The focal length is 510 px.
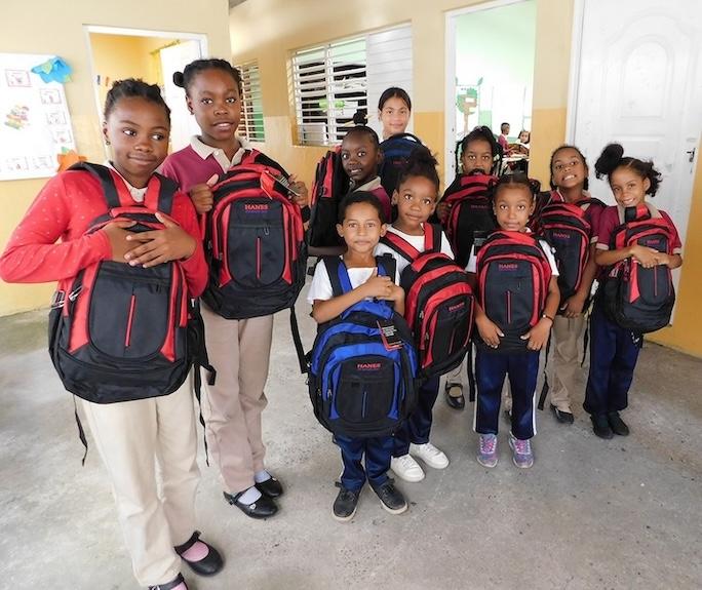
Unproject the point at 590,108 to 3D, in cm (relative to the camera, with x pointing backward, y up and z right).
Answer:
(-331, 120, 155)

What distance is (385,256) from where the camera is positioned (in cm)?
171

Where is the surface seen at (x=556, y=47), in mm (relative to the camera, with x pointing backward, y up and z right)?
(-3428, 1651, 1374)

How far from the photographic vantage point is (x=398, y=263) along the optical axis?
176 centimetres

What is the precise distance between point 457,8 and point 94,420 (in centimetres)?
417

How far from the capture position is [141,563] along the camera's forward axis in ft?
4.73

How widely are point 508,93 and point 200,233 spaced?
854 centimetres

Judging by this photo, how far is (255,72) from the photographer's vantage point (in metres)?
7.78

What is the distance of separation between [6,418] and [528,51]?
8.85m

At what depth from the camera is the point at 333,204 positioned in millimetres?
1950

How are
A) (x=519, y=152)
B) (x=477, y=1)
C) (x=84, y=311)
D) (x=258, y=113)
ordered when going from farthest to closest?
(x=258, y=113) > (x=519, y=152) > (x=477, y=1) > (x=84, y=311)

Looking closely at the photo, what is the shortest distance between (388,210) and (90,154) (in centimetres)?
350

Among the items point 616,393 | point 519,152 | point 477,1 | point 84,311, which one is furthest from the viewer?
point 519,152

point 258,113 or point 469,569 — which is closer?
point 469,569

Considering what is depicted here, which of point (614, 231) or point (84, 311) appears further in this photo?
point (614, 231)

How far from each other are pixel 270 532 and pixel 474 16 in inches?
317

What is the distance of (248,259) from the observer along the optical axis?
5.03 ft

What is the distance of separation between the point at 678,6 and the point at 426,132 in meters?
2.20

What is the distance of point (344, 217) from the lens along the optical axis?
1659 millimetres

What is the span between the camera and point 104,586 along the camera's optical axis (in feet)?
5.37

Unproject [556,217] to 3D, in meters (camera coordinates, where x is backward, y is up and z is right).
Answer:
(-2.12, 0.32, 0.85)

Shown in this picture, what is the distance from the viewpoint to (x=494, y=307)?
1.87 m

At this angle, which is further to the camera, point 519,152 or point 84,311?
point 519,152
